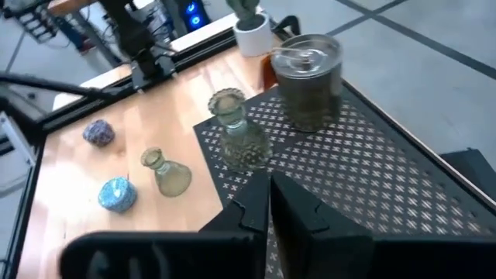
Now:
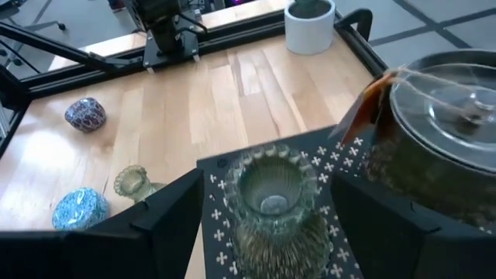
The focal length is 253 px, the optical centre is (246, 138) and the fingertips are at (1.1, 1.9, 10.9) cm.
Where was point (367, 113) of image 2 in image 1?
[268, 72]
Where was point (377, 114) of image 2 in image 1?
[274, 75]
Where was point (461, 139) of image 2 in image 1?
[304, 71]
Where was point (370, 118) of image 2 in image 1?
[275, 79]
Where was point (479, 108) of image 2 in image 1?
[303, 57]
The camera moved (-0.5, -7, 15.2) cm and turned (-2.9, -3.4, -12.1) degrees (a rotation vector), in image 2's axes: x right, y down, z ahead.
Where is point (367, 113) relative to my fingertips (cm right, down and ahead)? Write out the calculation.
Match in image 1: (268, 72)
Lens distortion: small
Corrected for the turn = (268, 72) rotated by (2.9, 3.4, 12.1) degrees = (299, 65)
Disparity in x = 299 − 367 = -68 px
Pixels from centre = 299 − 246 = 53 px
Depth = (focal length × move right − pixels from centre × move ahead) ÷ disparity = (253 × (-0.5) − 53 × 15.2) ÷ (-68) = (-126.5 − 805.6) ÷ (-68) = -932.1 ÷ (-68) = 13.7 cm
Right of the camera = (x − centre x) × depth ÷ focal length = (367 − 246) × 13.7 ÷ 253 = 6.6 cm
Down from the camera = (y − centre y) × depth ÷ focal length = (113 − 138) × 13.7 ÷ 253 = -1.4 cm
Offset = (right, down, depth) − fingertips = (6.6, -1.4, 13.7) − (1.1, 1.9, 10.9) = (5.5, -3.3, 2.8) cm
Between the fingers? no
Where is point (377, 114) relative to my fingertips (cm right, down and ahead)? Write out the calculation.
Match in image 1: (274, 75)
Lens distortion: small
Corrected for the turn = (274, 75) rotated by (2.9, 3.4, 12.1) degrees = (304, 70)
Disparity in x = 304 − 377 = -73 px
Pixels from centre = 304 − 246 = 58 px
Depth = (focal length × move right − pixels from centre × move ahead) ÷ disparity = (253 × (-0.5) − 58 × 15.2) ÷ (-73) = (-126.5 − 881.6) ÷ (-73) = -1008.1 ÷ (-73) = 13.8 cm
Right of the camera = (x − centre x) × depth ÷ focal length = (377 − 246) × 13.8 ÷ 253 = 7.1 cm
Down from the camera = (y − centre y) × depth ÷ focal length = (114 − 138) × 13.8 ÷ 253 = -1.3 cm
Offset = (right, down, depth) − fingertips = (7.1, -1.3, 13.8) − (1.1, 1.9, 10.9) = (6.0, -3.2, 2.9) cm
Between the fingers? no
